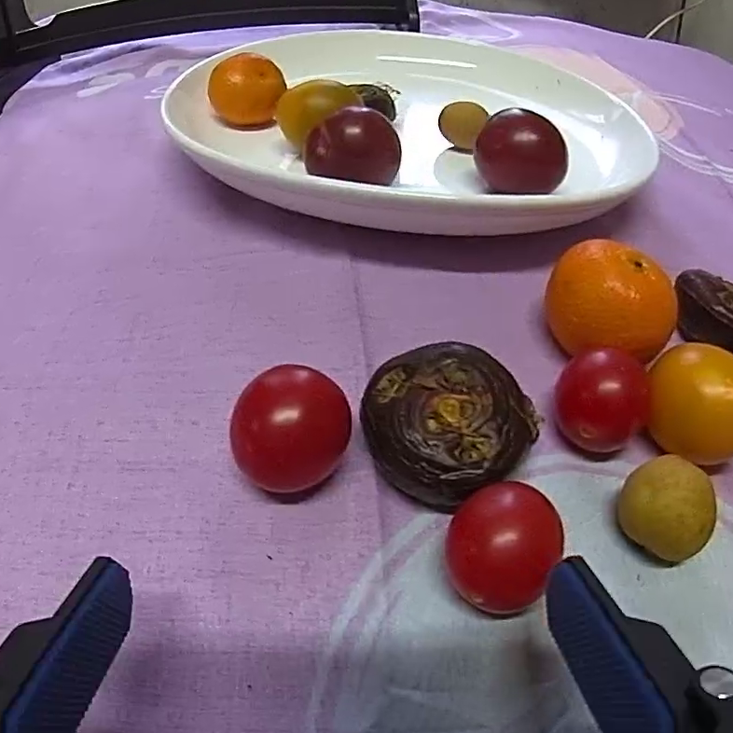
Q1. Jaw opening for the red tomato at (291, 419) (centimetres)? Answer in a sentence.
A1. The real-world width of the red tomato at (291, 419) is close to 2.9 cm.

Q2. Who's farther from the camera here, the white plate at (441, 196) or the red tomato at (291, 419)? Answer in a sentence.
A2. Between the red tomato at (291, 419) and the white plate at (441, 196), the one that lies farther from the camera is the white plate.

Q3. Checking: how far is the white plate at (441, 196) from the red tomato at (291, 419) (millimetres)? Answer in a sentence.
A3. distance from the white plate at (441, 196) to the red tomato at (291, 419) is roughly 95 mm

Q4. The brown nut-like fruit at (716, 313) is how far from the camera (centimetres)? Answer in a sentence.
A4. The depth of the brown nut-like fruit at (716, 313) is 17.6 cm.

